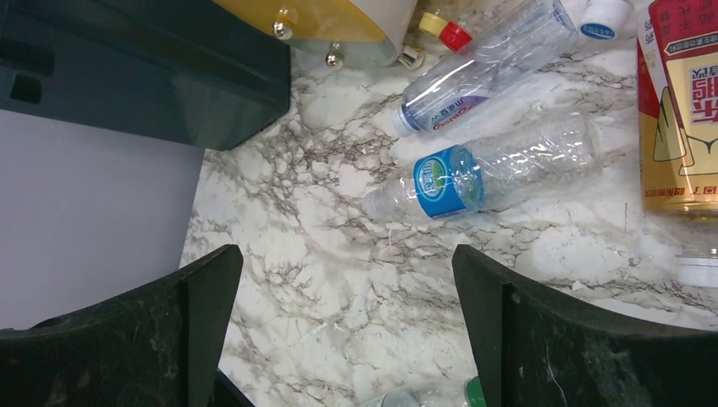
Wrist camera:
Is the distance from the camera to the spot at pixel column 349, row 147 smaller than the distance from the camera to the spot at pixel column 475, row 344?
No
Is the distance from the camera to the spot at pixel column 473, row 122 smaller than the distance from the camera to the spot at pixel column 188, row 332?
No
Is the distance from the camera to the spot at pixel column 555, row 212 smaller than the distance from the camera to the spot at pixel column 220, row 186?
Yes
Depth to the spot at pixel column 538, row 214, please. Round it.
13 inches
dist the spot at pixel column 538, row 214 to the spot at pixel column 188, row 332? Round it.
12 inches
